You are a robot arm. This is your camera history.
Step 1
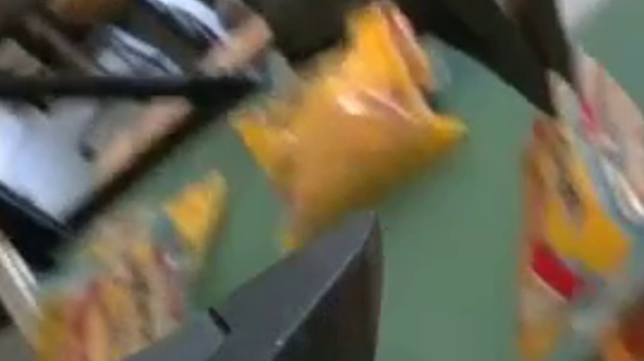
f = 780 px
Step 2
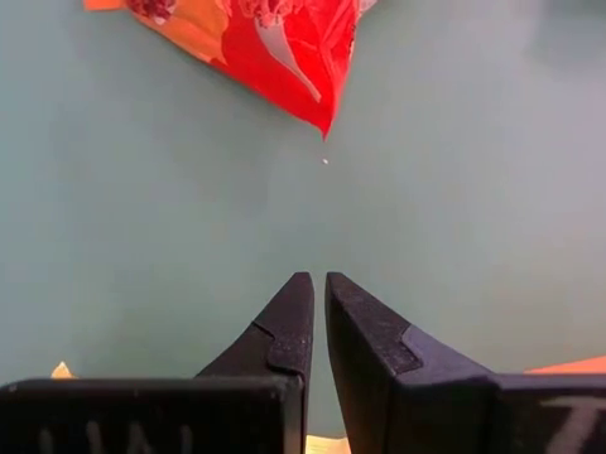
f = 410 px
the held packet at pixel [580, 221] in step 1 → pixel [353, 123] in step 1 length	21.8cm
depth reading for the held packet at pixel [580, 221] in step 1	26.8cm
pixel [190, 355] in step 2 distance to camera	17.6cm
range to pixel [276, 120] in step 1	53.0cm
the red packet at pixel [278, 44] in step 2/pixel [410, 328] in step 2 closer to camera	pixel [410, 328] in step 2
